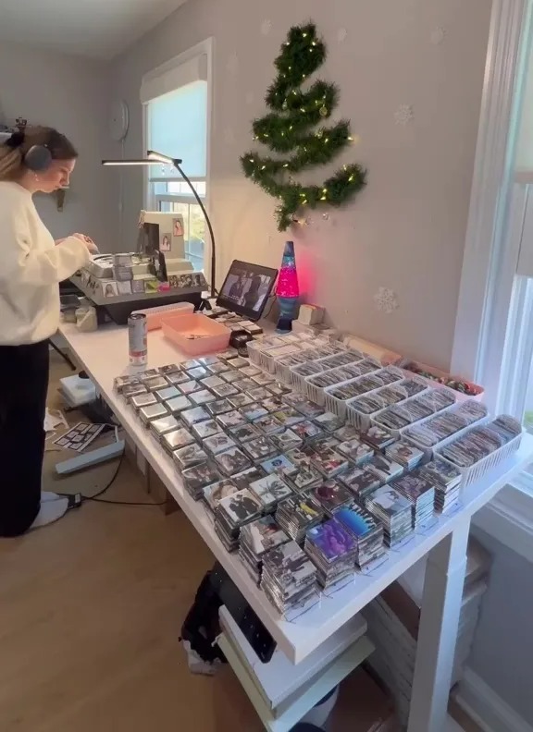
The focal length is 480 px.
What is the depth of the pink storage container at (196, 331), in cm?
162.8
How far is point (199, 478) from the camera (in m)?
0.881
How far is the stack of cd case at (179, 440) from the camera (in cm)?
99.2
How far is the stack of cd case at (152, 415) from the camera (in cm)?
110.0
